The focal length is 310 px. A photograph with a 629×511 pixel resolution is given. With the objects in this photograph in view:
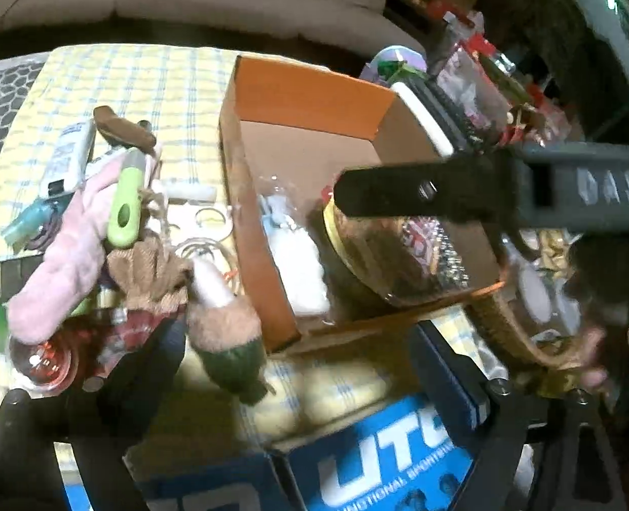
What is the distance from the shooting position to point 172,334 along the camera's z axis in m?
0.100

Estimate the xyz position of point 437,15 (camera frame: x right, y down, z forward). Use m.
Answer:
(0.784, -1.434, 1.380)

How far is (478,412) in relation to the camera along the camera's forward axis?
0.070 meters

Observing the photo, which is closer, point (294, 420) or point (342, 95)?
point (294, 420)

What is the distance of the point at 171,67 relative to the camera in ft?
1.225

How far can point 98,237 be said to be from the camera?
0.159 m

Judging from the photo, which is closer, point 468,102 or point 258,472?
point 258,472

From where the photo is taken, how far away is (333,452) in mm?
174

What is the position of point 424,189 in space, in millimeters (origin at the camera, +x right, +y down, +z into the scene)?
(36, -21, 95)

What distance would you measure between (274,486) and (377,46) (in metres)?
1.314

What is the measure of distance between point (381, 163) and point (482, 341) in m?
0.289

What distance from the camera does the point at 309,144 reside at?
0.398 meters

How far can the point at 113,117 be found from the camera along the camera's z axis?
0.829ft

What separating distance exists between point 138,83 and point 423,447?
52.2 centimetres

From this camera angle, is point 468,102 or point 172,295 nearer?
point 172,295

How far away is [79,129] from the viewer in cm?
23.3

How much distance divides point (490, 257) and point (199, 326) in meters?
0.289

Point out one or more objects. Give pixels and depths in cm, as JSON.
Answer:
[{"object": "orange cardboard box", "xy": [304, 101], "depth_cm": 36.9}, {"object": "blue UTO box", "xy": [380, 471], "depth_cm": 17.6}, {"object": "plush toy", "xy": [223, 308], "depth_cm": 18.0}, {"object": "pink cloth", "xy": [66, 263], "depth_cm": 11.8}, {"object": "round noodle bowl", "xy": [385, 263], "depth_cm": 28.2}]
